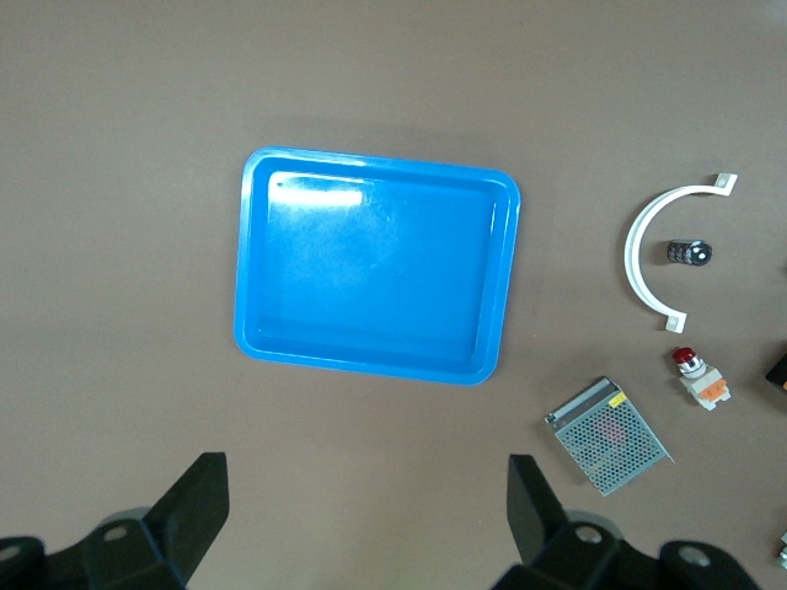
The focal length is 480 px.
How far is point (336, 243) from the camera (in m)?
0.608
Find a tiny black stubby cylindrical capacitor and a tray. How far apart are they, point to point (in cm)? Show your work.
Tiny black stubby cylindrical capacitor: at (695, 252), depth: about 54.0 cm
Tray: at (375, 258), depth: about 60.9 cm
Gap across the image: about 36.8 cm
Depth gap = 60.9 - 54.0 = 6.9 cm
Total distance = sqrt(gap across the image^2 + depth gap^2) = sqrt(36.8^2 + 6.9^2) = 37.4 cm
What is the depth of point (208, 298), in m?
0.627
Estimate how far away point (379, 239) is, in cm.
60.5
